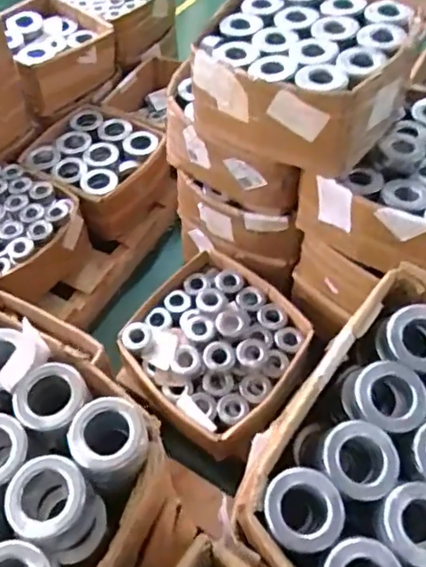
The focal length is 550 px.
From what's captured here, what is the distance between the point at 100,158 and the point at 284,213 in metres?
0.70

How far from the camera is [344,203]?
0.96 meters

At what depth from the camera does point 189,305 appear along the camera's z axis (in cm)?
124.4

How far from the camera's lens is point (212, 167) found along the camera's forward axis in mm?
1143

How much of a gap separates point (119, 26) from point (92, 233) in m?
0.77

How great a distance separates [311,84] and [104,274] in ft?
2.76

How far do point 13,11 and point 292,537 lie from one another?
1812 millimetres

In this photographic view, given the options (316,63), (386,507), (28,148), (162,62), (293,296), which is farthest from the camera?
(162,62)

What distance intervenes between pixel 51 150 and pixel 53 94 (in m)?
0.20

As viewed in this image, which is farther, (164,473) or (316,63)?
(316,63)

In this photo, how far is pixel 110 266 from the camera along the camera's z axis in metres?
1.52

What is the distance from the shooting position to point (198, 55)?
960 mm

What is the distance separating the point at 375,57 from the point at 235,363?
24.05 inches

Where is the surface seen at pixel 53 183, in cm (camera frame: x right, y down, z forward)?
(-45.2, -28.4, 152.9)

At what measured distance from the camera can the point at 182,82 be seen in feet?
3.88

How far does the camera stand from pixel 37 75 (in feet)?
5.06

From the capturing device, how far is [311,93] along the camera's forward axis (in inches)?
34.19

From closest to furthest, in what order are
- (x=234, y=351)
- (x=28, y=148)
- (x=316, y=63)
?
(x=316, y=63), (x=234, y=351), (x=28, y=148)

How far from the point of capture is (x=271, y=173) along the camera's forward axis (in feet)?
3.56

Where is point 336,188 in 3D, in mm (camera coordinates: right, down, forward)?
(211, -164, 964)

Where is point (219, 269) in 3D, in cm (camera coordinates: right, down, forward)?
(1.4, -3.4, 132.6)

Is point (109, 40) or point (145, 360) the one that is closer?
point (145, 360)

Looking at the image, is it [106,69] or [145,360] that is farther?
[106,69]
